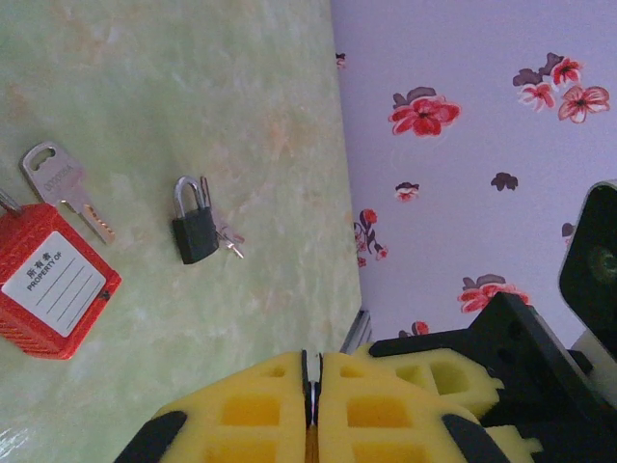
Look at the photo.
**Is the spot at pixel (42, 254) out past 24 cm from the camera?
Options: Yes | No**
No

**Is the spot at pixel (120, 77) out past 10 cm from the camera?
Options: Yes | No**
Yes

**Is the small black padlock at (194, 231) out past 37 cm from the camera?
Options: No | Yes**
No

